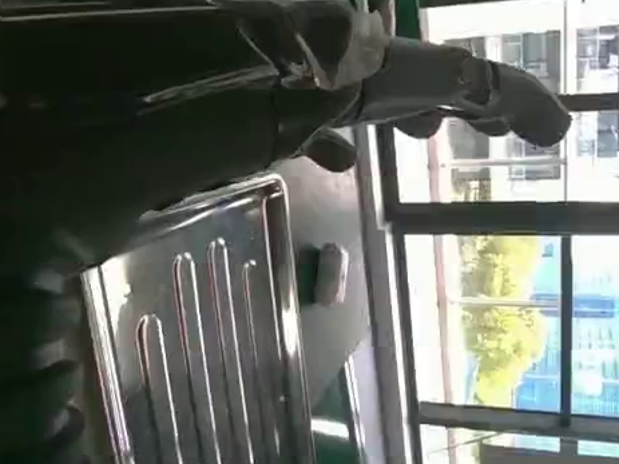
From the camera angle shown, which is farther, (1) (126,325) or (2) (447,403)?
(2) (447,403)

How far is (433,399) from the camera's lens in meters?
2.547

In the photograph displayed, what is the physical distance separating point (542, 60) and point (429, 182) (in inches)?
25.38

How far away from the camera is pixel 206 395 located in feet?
1.351

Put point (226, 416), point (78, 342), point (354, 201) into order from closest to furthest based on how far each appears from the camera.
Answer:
point (78, 342) → point (226, 416) → point (354, 201)

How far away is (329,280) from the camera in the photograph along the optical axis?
0.691 meters

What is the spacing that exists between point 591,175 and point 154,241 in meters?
1.998

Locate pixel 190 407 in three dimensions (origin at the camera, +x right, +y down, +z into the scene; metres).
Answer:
(-0.076, 0.114, 0.393)

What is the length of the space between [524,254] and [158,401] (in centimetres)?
206.2

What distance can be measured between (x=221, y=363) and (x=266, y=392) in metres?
0.079

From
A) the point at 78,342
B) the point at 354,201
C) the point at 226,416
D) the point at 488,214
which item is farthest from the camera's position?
the point at 488,214

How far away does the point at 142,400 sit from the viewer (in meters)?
0.348

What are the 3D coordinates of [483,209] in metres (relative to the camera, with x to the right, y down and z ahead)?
(0.671, -0.088, 2.141)

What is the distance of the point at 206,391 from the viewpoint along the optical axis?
16.21 inches

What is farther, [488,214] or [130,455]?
[488,214]

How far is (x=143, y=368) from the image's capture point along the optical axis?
13.78 inches

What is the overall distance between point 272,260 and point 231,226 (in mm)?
71

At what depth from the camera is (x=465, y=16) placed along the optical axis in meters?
2.182

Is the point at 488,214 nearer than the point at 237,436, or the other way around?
the point at 237,436

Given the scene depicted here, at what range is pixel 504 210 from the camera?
6.879 ft

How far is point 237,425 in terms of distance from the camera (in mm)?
449

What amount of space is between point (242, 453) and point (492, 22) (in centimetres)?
209.0

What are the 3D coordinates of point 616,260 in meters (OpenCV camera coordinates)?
(1.163, 0.108, 2.017)
